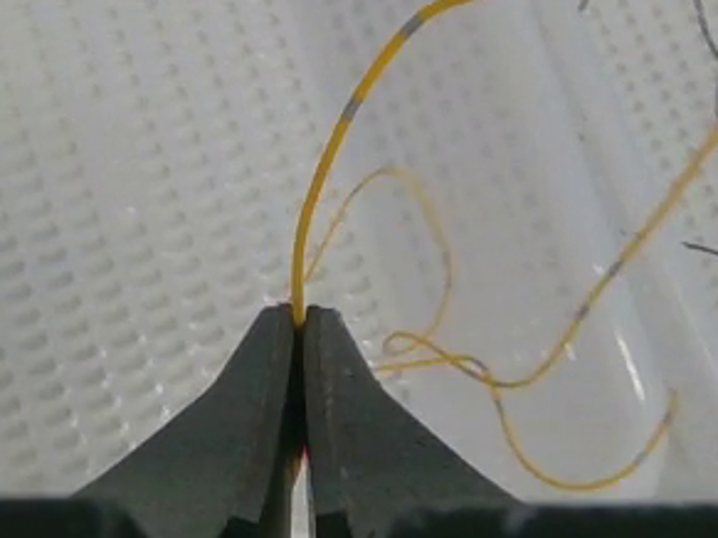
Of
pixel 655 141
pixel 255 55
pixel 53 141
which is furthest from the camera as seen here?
pixel 655 141

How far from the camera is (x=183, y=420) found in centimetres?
9.7

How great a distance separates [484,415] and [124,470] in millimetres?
296

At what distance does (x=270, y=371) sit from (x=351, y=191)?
0.289 m

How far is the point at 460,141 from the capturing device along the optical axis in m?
0.354

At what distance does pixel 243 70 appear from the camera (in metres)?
0.392

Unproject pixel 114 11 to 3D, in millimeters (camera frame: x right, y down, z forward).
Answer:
(-101, -104, 380)

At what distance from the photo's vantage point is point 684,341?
12.71 inches

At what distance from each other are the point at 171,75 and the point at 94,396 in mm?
130

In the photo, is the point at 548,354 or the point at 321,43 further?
the point at 321,43

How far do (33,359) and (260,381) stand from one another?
272 mm

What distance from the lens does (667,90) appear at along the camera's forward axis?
0.449 m

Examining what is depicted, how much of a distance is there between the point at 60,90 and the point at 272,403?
30.1cm

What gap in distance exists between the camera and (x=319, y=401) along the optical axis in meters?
0.103

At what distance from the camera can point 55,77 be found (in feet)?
1.213

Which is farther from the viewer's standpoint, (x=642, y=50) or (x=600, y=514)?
(x=642, y=50)

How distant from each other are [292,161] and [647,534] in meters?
0.366

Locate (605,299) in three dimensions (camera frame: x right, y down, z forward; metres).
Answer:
(0.077, 0.010, 0.313)

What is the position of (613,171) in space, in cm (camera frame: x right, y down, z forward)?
(8.2, -3.2, 32.1)

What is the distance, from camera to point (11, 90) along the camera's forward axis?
14.34 inches

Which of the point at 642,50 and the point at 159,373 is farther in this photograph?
the point at 642,50

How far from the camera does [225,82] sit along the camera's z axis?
0.389m

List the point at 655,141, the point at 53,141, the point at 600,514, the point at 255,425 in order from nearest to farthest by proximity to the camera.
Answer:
the point at 600,514 → the point at 255,425 → the point at 53,141 → the point at 655,141
